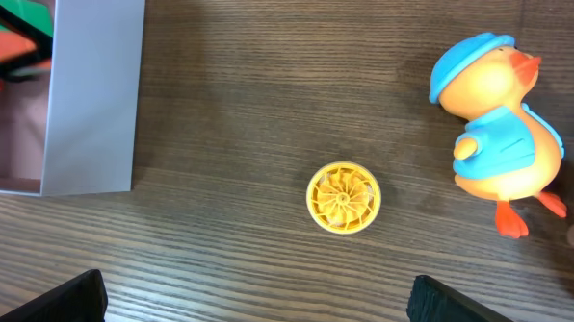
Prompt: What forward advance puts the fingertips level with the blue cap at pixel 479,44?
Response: 13.1 cm

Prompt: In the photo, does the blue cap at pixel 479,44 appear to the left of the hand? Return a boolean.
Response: false

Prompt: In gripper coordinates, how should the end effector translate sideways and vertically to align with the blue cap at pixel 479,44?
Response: right: 13.0 cm, up: 6.4 cm

